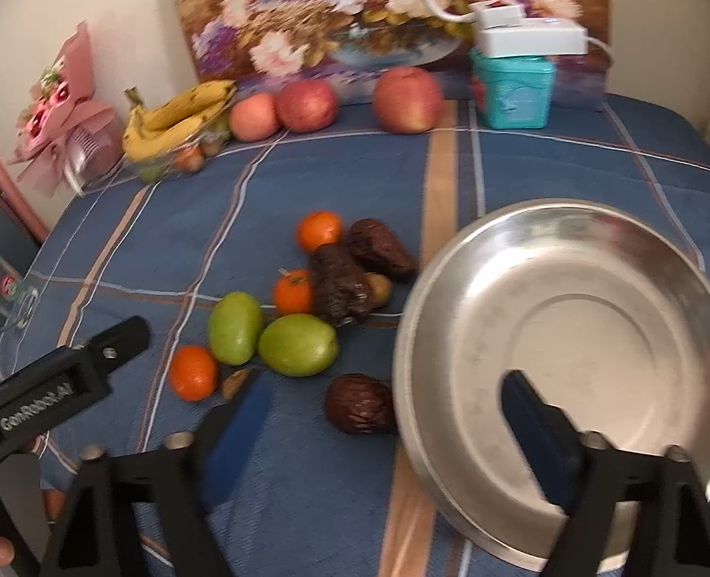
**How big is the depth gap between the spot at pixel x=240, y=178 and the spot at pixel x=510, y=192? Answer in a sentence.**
The front-to-back separation from the spot at pixel x=510, y=192 back to the spot at pixel x=240, y=178 is 110 mm.

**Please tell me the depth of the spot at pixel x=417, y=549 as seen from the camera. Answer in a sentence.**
From the viewpoint of this photo, the spot at pixel x=417, y=549 is 131 mm away.

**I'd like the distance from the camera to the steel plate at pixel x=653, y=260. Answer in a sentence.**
The steel plate at pixel x=653, y=260 has a depth from the camera of 162 mm.

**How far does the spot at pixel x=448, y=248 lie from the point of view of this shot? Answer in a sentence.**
From the viewpoint of this photo, the spot at pixel x=448, y=248 is 194 mm away.

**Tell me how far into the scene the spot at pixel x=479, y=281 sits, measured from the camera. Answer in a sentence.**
The spot at pixel x=479, y=281 is at a depth of 203 mm.

